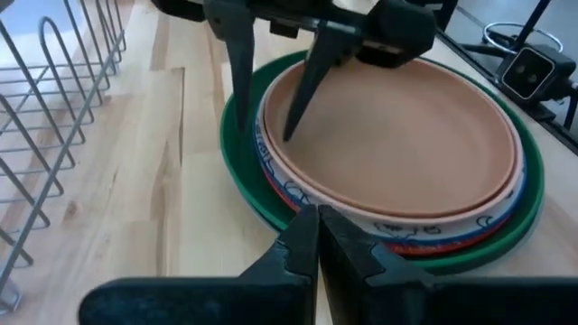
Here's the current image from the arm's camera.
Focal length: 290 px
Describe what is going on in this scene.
A black robotic gripper is reaching over a stack of round dishes, with a pinkish-tan one on top and a green one lower down. The stack rests on a light tabletop, with wire racking to one side and more black equipment on the other.
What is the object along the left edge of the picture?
A metal wire rack or basket
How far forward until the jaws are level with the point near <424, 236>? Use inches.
1.9
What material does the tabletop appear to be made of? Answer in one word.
Wood
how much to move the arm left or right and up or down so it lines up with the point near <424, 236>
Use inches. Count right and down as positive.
(2.6, 1.6)
